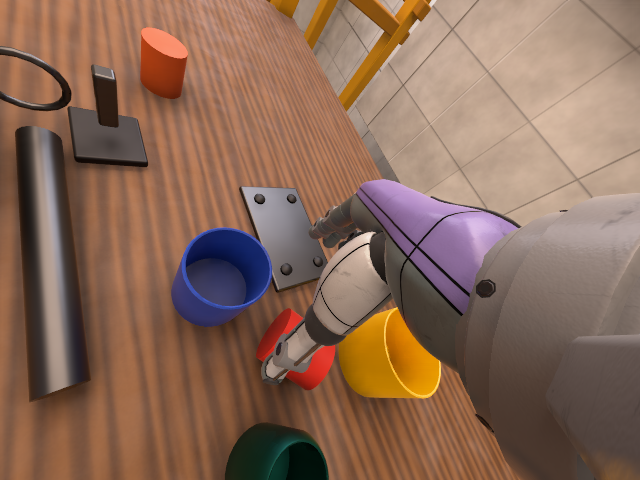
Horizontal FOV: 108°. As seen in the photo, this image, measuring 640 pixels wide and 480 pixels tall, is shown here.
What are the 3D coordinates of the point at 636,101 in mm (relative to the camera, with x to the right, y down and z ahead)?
(994, -435, 737)

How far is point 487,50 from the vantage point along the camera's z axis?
989mm

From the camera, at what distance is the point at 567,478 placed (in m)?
0.03

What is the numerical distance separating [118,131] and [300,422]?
374 millimetres

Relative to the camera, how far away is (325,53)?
89.14 inches

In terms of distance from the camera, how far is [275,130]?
0.45 m

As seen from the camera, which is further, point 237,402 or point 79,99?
point 79,99

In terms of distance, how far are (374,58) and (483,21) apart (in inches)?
18.07

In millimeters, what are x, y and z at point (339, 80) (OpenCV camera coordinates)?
(181, -1482, 2180)

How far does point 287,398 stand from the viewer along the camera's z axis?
24.6 centimetres

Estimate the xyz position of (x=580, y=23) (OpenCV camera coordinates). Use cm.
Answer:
(88.8, -73.8, 80.0)

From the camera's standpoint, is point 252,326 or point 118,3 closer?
point 252,326

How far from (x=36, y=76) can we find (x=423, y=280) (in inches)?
16.74

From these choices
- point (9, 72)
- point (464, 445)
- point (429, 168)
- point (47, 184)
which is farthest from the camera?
point (429, 168)

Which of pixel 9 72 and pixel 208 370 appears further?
pixel 9 72

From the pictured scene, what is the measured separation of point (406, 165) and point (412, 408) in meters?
1.23

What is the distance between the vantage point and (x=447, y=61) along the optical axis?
1.10 m

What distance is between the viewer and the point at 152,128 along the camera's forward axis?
302 millimetres

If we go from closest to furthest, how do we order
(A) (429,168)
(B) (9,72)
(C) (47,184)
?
(C) (47,184)
(B) (9,72)
(A) (429,168)

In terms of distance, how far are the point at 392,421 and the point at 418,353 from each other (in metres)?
0.09

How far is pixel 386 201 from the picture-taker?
99 mm

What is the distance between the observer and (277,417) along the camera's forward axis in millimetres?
233

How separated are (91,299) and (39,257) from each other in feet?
0.15
